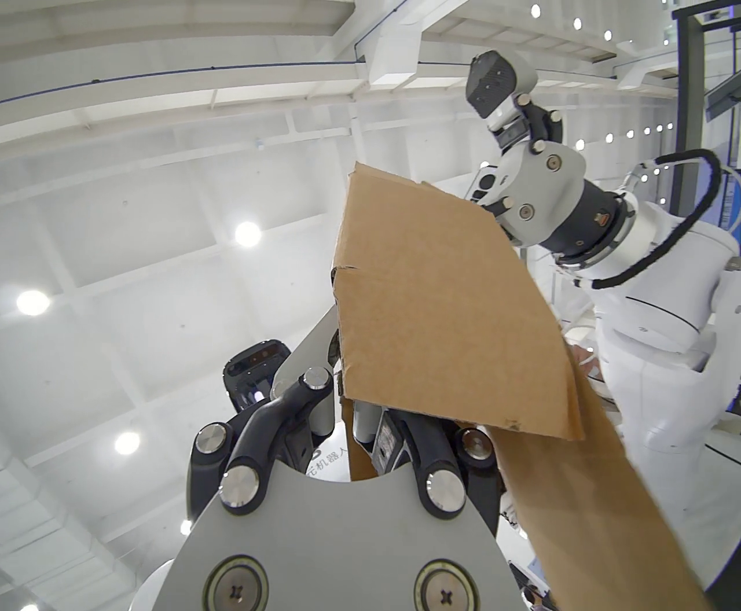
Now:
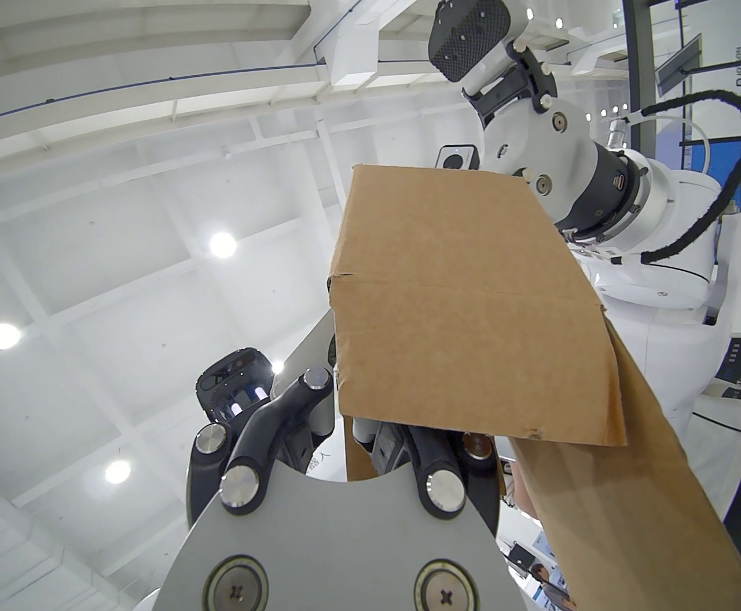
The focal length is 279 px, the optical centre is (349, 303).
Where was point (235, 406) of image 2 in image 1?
[256, 395]
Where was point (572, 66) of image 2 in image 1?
[618, 81]
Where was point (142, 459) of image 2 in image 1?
[152, 433]
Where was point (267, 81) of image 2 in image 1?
[306, 76]
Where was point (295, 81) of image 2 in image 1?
[333, 77]
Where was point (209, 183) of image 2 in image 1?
[240, 172]
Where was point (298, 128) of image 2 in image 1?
[331, 124]
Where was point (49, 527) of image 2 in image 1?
[56, 489]
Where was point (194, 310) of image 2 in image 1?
[215, 294]
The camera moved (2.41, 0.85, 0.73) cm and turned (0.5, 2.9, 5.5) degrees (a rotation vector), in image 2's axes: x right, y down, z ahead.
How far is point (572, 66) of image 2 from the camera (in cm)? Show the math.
In image 1: (618, 81)
Lens distortion: too large to triangulate
Estimated depth ~ 426.2 cm
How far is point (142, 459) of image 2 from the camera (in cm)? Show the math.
In image 1: (152, 433)
Lens distortion: small
Corrected for the turn = (152, 433) rotated by (-0.5, -2.9, -5.5) degrees = (143, 461)
Disparity in y = 461 - 459 = 2 px, too small to triangulate
Estimated depth ~ 349.8 cm
